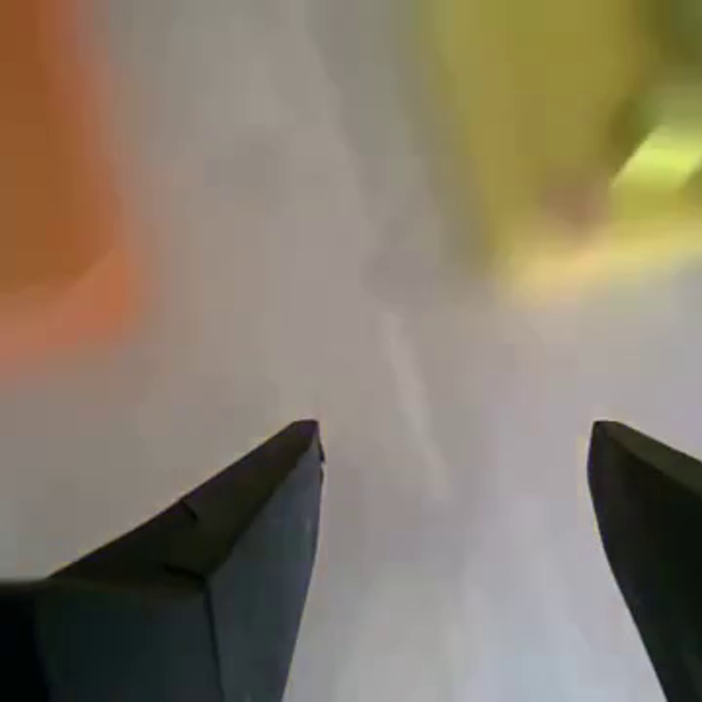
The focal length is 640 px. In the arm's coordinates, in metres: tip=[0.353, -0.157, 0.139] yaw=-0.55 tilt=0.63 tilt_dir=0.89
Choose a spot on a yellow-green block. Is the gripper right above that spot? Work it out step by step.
Yellow-green block: at (669, 151)
Spot straight below the gripper: (384, 498)
Error right in the image: about 0.110 m
Error up in the image: about 0.136 m
Image right, in the arm's axes = (cos(yaw), sin(yaw)) = (cos(-0.55), sin(-0.55)) = (0.853, -0.523)
Image up, in the arm's axes = (-sin(yaw), cos(yaw)) = (0.523, 0.853)
Move = error right * image right + error up * image up = 0.110 * (0.853, -0.523) + 0.136 * (0.523, 0.853) = (0.165, 0.058) m
Target = tip + move = (0.353, -0.157) + (0.165, 0.058) = (0.518, -0.099) m
Distance to move = sqrt(0.165^2 + 0.058^2) = 0.175 m
Lined up (within 0.02 m)? 0.175 >= 0.02, so no
